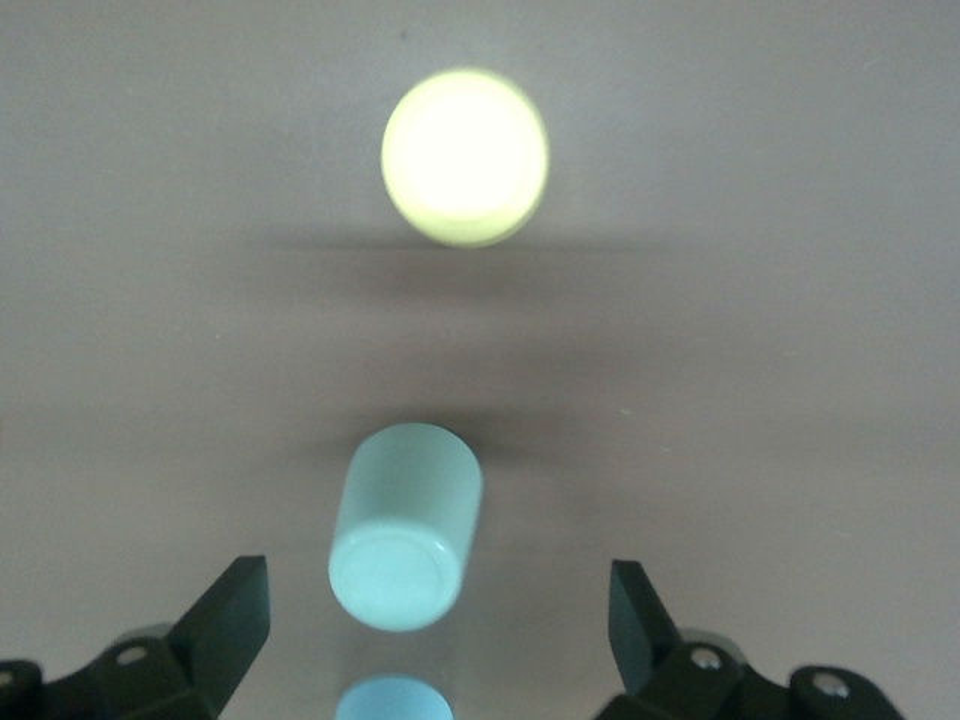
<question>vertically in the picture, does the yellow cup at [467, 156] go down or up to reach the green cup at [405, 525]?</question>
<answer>down</answer>
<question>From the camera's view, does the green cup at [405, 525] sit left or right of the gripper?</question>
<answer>left</answer>
